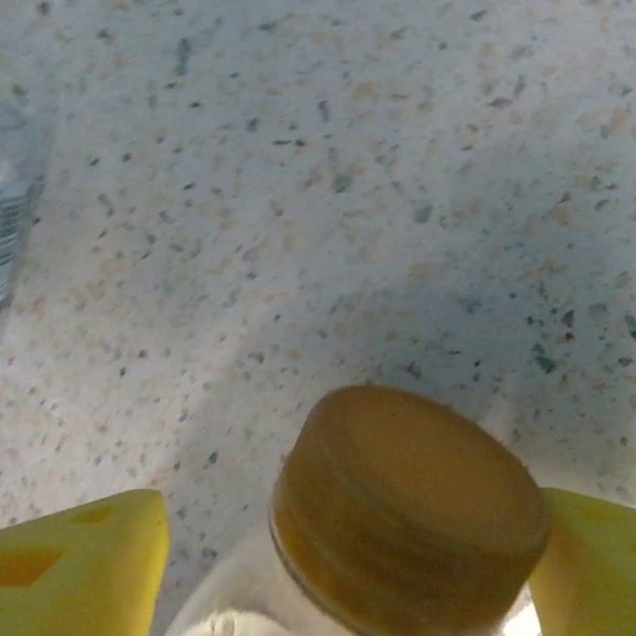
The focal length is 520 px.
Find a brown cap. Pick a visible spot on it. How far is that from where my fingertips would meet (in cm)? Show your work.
Where the fingertips would meet: at (342, 516), depth: about 9.3 cm
Brown cap: at (410, 522), depth: about 7.8 cm
Ahead = object depth - fingertip depth = 7.8 - 9.3 = -1.5 cm
Right of the fingertips: about 1.0 cm
Down from the fingertips: about -0.5 cm
Total distance = sqrt(ahead^2 + right^2 + down^2) = sqrt((-1.5)^2 + 1.0^2 + (-0.5)^2) = 1.9 cm
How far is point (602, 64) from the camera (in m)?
0.085
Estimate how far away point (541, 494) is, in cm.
8.5
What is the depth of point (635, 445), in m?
0.096
